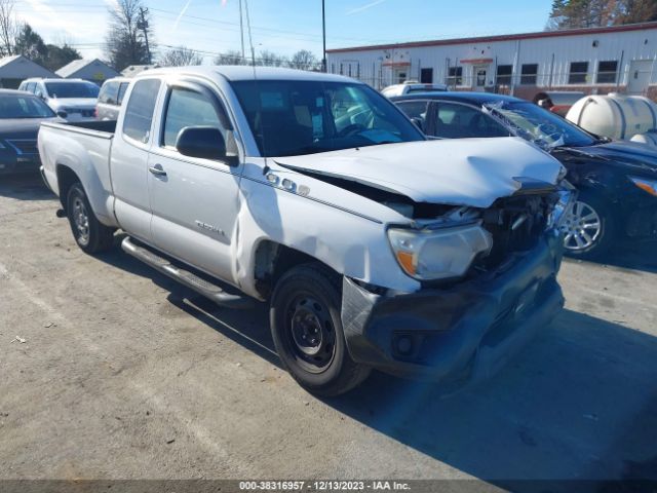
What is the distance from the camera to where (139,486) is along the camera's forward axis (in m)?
2.68

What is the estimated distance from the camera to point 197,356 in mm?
3936

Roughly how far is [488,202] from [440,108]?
4.57 m

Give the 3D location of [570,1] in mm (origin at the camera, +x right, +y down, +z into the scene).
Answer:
(24914, -25231, 54062)

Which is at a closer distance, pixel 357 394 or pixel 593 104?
pixel 357 394

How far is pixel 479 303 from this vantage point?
2.73 metres

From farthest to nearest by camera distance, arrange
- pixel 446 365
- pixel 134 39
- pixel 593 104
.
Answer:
pixel 134 39 > pixel 593 104 > pixel 446 365

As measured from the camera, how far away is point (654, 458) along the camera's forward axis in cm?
285

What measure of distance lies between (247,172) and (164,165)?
109 centimetres

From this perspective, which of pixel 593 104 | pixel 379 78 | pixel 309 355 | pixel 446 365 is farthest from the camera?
pixel 379 78

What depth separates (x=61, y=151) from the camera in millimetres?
5906

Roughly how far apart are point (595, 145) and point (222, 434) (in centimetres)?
550

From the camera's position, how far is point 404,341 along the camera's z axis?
9.06 ft

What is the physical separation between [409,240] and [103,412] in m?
2.19

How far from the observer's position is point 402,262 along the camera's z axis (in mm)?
2676

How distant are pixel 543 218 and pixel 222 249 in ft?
7.39

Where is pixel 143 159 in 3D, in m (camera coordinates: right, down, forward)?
(-1.59, -0.74, 4.49)

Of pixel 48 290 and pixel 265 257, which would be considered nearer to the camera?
pixel 265 257

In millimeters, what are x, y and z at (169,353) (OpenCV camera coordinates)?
(-1203, 814, 3979)

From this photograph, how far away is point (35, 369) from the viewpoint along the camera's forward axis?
3.78 m

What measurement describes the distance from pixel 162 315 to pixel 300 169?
2214 millimetres

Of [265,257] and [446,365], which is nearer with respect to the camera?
[446,365]

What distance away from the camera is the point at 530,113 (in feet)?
21.9
